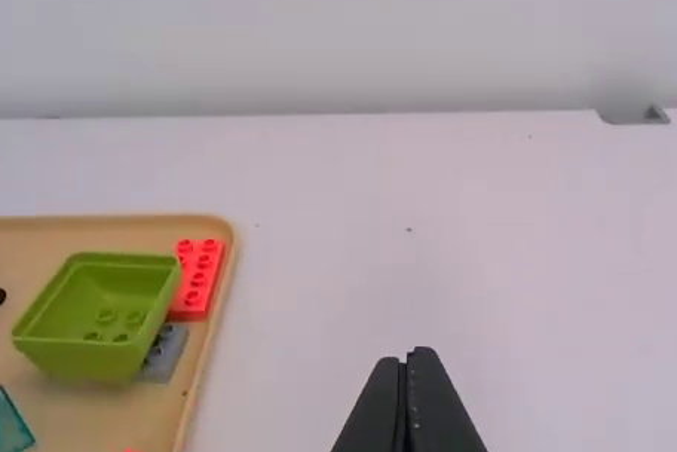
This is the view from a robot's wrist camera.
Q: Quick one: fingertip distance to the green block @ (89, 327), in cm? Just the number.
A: 25.9
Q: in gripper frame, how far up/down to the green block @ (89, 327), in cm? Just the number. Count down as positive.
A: 12.7
